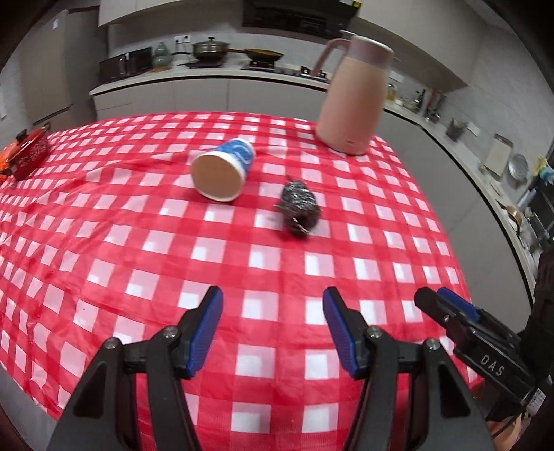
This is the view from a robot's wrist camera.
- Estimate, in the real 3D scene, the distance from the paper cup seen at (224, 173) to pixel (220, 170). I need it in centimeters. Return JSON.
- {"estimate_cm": 0.6}
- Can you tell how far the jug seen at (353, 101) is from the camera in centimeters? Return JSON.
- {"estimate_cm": 32.6}
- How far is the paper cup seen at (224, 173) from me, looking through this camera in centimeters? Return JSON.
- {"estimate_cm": 24.9}
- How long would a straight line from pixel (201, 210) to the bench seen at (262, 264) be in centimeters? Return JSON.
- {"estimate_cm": 11.0}
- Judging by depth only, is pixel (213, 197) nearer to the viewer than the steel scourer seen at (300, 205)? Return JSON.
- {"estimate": false}
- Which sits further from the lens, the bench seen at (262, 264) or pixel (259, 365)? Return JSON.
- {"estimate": "bench seen at (262, 264)"}
